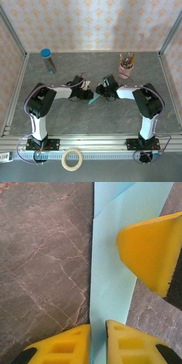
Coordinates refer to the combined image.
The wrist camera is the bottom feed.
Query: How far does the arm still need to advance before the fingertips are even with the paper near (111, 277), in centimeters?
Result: Approximately 2.1 cm.
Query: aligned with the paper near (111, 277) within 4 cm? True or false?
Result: true
